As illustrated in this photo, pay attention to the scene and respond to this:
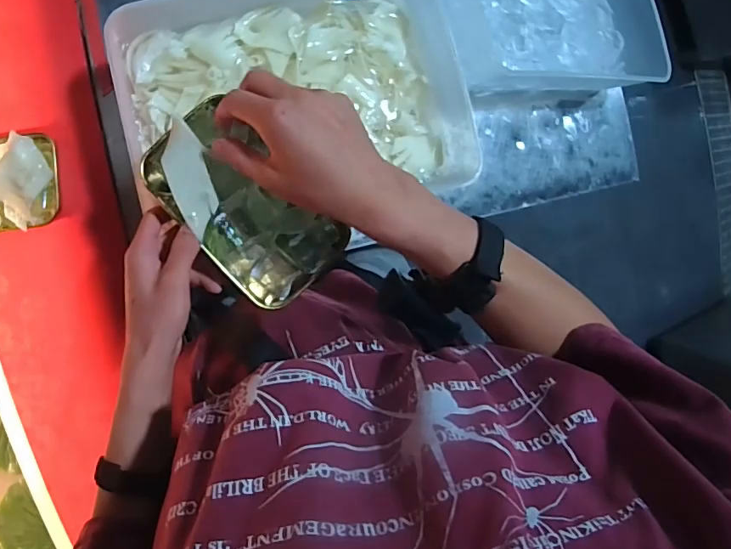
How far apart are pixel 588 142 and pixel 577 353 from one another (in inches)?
20.30

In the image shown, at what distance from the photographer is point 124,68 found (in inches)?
18.66

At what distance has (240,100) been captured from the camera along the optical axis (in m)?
0.345

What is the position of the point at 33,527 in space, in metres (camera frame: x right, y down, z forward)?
(-0.542, 0.441, 0.681)

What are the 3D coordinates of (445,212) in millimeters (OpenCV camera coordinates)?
(57, -43, 367)

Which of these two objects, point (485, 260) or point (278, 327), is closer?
point (485, 260)

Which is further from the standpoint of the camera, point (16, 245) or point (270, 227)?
point (16, 245)

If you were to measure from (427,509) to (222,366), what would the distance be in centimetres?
26.1

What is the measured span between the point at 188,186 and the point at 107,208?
218 millimetres

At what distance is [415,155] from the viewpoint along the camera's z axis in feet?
1.913

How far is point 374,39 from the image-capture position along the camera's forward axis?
549mm

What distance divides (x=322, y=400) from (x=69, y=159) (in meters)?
0.431

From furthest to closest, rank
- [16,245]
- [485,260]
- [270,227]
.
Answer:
[16,245]
[270,227]
[485,260]

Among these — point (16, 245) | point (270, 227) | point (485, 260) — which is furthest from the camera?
point (16, 245)

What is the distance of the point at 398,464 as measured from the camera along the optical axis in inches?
10.81

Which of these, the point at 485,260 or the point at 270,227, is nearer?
the point at 485,260

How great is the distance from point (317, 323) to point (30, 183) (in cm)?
34.3

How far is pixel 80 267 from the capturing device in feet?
1.764

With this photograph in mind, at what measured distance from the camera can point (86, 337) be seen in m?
0.547

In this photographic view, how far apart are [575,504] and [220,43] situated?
51.4 cm

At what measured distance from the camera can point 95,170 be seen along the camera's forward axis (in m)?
0.533

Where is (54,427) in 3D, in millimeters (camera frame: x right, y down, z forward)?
(-374, 192, 540)

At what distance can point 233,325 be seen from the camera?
0.483 metres
